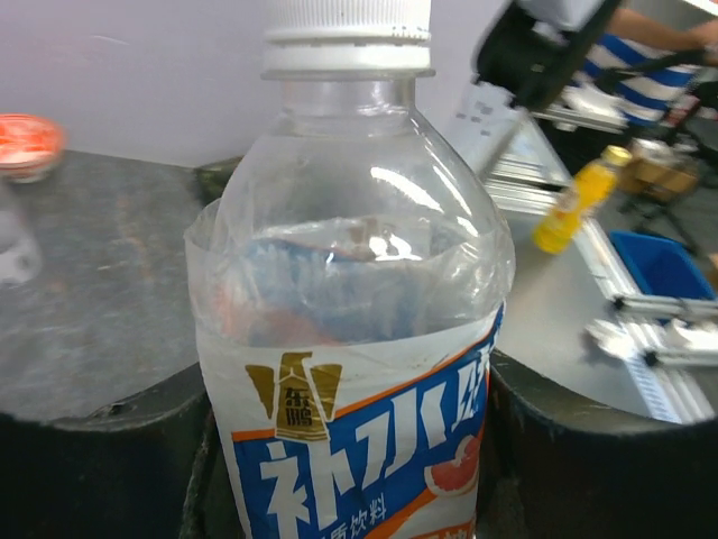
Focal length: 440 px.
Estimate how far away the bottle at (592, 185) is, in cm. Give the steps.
Actual size: about 21.9 cm
Endpoints: (541, 247), (623, 148)
Size in the image = sqrt((623 - 541)^2 + (247 - 148)^2) = 129 px
Distance = focal length * actual size / size in the image = 440 * 21.9 / 129 = 74.7 cm
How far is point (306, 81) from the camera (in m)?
0.074
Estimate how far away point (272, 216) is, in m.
0.075
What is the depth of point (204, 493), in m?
0.079
